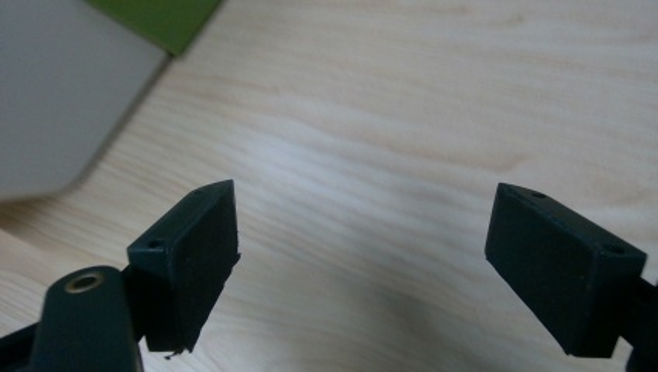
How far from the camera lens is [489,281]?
0.456 feet

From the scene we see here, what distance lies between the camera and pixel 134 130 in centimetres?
19.3

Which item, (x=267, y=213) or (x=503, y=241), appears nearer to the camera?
(x=503, y=241)

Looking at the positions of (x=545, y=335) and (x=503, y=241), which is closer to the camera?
(x=503, y=241)

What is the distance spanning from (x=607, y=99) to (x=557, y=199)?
2.60 inches

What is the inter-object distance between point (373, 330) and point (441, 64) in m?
0.147

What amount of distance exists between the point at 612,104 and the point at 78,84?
26.7 cm

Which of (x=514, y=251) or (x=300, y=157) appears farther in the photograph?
(x=300, y=157)

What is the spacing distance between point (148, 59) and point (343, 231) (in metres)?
0.154

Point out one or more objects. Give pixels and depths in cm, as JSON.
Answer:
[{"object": "green lid", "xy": [160, 19], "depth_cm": 18.9}]

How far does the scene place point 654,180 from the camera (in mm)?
150

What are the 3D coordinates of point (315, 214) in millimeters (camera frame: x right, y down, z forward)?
(-6, 14, 160)

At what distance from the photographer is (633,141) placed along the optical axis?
159 millimetres

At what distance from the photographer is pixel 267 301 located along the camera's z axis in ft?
0.474

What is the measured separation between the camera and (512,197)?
8.9 centimetres

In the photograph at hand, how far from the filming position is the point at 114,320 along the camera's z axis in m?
0.053

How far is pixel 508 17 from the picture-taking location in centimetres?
20.2

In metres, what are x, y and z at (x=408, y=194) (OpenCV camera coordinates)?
(0.038, 0.004, 0.159)
